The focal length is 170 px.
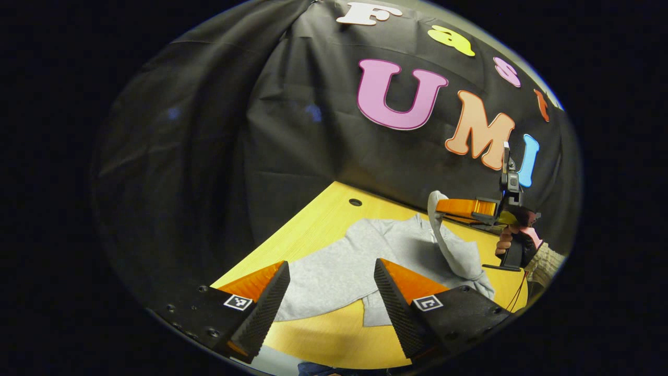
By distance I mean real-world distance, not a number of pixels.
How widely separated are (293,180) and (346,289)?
537mm

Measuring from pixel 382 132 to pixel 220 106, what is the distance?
1.945 ft

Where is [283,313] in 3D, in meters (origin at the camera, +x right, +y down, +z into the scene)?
(-0.084, 0.226, 0.196)

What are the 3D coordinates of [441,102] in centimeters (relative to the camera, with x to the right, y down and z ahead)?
(39.5, -37.6, 43.4)

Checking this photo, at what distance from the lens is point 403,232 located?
470mm

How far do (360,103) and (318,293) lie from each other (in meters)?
0.668

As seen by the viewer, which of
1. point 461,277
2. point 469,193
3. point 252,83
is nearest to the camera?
point 461,277

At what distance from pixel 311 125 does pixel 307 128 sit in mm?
20

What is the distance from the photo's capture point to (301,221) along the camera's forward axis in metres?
0.462

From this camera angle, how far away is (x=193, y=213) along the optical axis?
421 mm

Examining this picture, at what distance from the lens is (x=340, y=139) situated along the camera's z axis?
0.637 metres

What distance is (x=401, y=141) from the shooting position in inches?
22.42

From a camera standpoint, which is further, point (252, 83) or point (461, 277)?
point (252, 83)

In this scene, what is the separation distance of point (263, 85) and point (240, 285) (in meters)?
0.686

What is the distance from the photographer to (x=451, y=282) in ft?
0.955

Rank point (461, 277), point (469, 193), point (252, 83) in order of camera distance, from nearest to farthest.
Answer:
point (461, 277) → point (252, 83) → point (469, 193)

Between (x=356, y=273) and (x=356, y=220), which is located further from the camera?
(x=356, y=220)

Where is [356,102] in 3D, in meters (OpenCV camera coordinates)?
(0.085, -0.387, 0.545)

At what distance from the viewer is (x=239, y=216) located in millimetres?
666

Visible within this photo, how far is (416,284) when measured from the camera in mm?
89

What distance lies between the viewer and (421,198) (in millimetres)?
645

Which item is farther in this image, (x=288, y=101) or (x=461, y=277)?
(x=288, y=101)

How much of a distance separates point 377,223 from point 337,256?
0.667 feet
